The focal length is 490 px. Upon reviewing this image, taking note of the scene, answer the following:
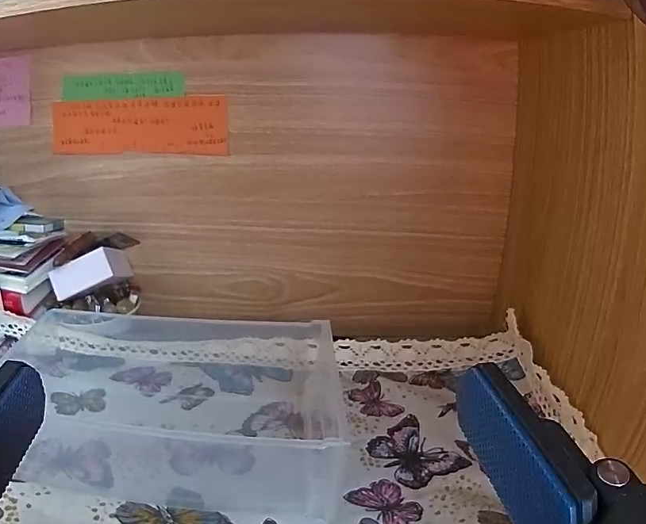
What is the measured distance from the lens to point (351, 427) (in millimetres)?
391

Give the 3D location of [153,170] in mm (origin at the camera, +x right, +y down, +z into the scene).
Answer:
(-183, -100, 504)

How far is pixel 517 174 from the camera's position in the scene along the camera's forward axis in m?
0.50

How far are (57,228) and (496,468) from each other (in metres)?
0.54

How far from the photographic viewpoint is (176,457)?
273mm

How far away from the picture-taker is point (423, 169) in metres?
0.51

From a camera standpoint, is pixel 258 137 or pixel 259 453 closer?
pixel 259 453

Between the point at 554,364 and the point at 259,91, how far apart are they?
39.1 cm

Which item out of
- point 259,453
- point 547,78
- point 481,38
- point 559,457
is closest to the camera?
point 559,457

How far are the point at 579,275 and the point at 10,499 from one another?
0.47m

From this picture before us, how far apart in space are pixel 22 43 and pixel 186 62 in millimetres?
179

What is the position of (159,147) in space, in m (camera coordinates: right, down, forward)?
(-0.174, -0.123, 0.495)

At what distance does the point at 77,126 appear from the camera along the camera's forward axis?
1.580ft

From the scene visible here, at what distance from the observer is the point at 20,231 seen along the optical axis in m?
0.44

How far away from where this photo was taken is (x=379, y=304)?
563 mm

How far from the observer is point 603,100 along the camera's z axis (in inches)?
12.61

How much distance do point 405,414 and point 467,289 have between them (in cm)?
20.2

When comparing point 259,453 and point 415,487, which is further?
point 415,487

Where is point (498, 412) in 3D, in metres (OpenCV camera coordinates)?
(0.037, 0.031, 0.094)

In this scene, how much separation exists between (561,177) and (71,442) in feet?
1.44

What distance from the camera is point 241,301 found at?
1.822 ft

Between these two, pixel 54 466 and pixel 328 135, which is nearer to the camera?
pixel 54 466

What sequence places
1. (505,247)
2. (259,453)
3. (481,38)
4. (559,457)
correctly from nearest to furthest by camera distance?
(559,457) < (259,453) < (481,38) < (505,247)
